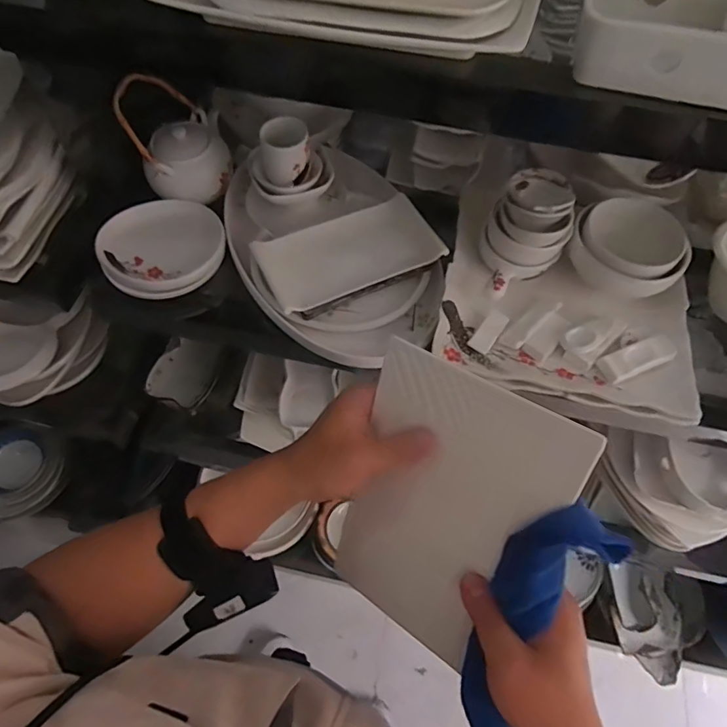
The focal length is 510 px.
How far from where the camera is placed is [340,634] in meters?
1.40

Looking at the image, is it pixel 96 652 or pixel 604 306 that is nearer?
pixel 96 652

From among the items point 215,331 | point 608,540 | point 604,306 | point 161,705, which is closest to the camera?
point 161,705

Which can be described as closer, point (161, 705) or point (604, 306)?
point (161, 705)

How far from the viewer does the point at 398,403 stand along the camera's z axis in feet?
1.23

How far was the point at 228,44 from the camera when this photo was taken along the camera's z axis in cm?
128.5

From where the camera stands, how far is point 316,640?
4.541 feet

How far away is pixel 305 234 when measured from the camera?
0.77 meters

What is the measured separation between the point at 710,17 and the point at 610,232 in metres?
0.26

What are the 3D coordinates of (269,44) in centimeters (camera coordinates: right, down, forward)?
(-25.5, -86.5, 137.4)

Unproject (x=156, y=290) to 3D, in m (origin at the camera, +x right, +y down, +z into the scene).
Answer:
(-0.294, -0.104, 0.720)

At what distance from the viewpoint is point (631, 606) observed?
1252 millimetres

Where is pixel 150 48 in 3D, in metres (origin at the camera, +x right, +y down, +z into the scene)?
(-0.465, -0.689, 1.107)

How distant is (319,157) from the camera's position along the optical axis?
0.75 meters

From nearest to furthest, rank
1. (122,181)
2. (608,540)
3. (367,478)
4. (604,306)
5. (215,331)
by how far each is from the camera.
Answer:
(608,540)
(367,478)
(604,306)
(122,181)
(215,331)

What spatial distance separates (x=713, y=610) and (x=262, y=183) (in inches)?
55.36

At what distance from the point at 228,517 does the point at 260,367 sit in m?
0.62

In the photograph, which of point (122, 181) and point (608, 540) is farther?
point (122, 181)

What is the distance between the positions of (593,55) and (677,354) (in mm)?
398

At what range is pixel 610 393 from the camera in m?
0.63

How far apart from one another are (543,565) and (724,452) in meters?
0.71

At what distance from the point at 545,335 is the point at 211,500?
0.47 meters

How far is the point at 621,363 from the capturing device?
641mm
